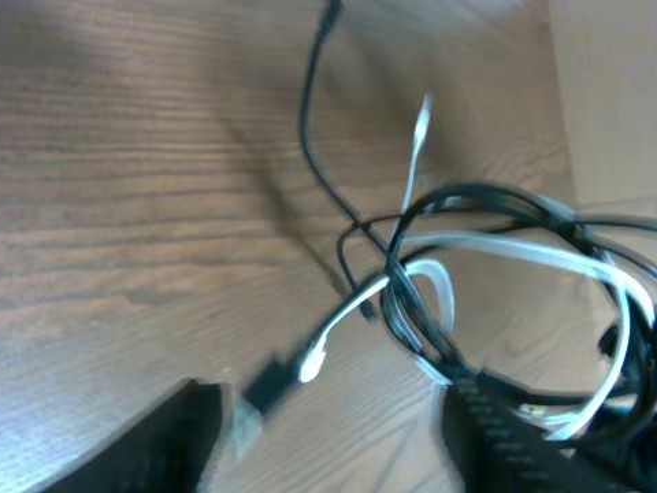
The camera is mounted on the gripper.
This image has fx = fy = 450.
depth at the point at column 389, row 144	16.9 in
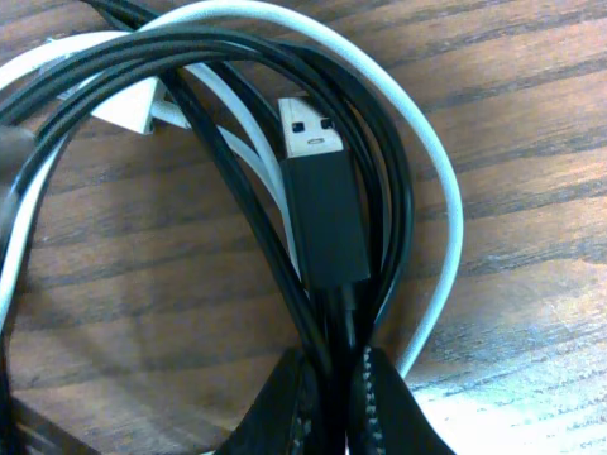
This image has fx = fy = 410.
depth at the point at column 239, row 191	3.7 in
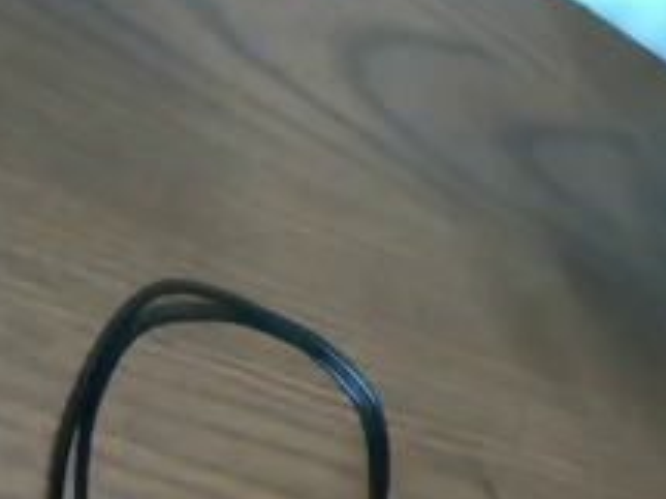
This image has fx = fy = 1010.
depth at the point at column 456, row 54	20.4 in
